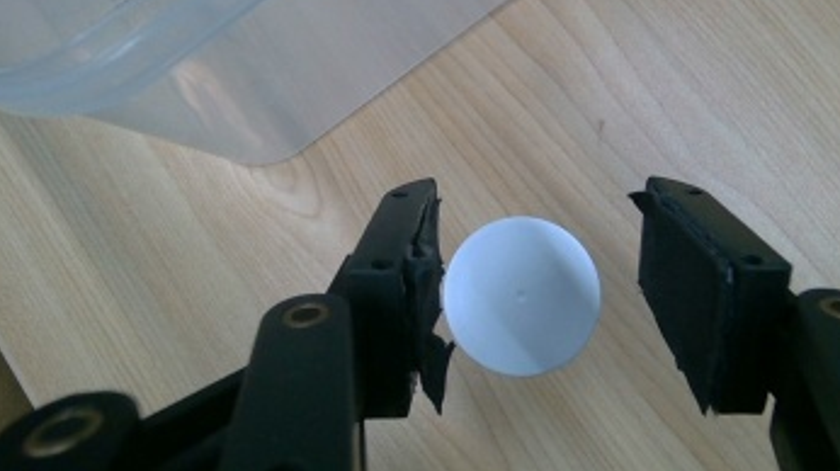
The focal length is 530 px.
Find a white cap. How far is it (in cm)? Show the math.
Pixel: (520, 280)
Edge pixels: (521, 217), (521, 375)
Span in pixels = 375 - 217 = 158 px
Real span: about 3.9 cm
Depth = focal length * real span / span in pixels = 530 * 3.9 / 158 = 13.1 cm
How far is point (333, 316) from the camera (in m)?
0.067
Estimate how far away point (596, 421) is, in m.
0.178
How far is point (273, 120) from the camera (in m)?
0.164
